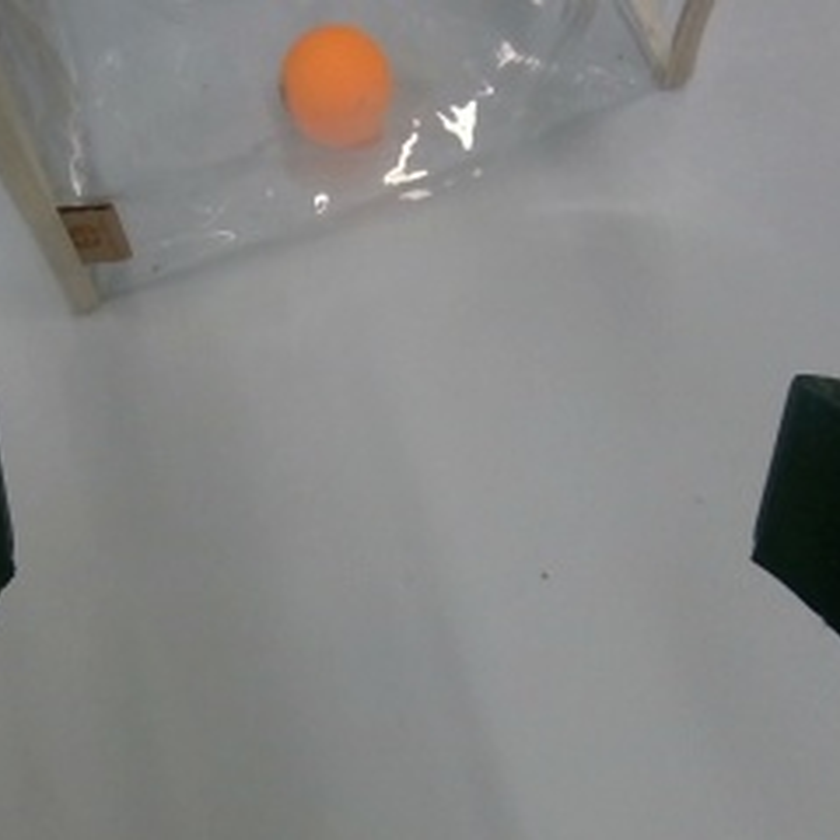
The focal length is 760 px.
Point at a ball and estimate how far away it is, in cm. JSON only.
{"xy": [341, 78], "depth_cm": 27.3}
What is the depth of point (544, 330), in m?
0.275
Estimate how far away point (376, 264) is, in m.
0.284
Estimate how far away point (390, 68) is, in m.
0.298
